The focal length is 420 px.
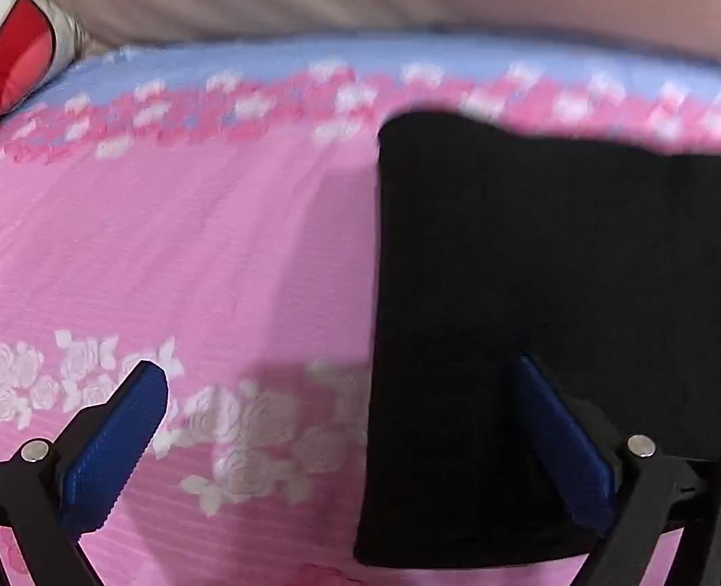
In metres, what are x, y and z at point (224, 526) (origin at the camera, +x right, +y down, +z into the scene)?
(-0.048, 0.089, 0.134)

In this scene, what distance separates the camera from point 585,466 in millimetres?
77

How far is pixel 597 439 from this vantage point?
79 mm

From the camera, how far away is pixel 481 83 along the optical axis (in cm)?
32.8

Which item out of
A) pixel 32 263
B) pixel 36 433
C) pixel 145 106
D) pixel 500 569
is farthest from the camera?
pixel 145 106

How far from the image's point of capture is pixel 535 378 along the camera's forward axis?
4.28 inches

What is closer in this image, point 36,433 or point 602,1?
point 36,433

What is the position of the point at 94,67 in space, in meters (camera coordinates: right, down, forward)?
(-0.354, -0.292, 0.418)

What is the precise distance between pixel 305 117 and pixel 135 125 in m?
0.16

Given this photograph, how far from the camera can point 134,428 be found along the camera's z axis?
9.4cm

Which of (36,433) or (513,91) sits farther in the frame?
(513,91)

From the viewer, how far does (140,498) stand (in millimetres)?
138

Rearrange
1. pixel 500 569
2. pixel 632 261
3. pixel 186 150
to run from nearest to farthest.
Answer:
1. pixel 500 569
2. pixel 632 261
3. pixel 186 150

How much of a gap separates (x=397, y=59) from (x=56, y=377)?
380 millimetres

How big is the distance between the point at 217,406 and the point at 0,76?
1.640 ft

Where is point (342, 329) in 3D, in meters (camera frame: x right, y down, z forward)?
(-0.008, 0.016, 0.184)

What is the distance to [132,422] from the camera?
3.65 inches

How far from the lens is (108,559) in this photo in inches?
4.80

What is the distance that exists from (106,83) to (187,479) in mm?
455

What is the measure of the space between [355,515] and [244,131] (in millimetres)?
269

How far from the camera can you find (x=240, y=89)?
13.26 inches

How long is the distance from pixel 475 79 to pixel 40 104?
51.2cm

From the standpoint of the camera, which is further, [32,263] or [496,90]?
[496,90]
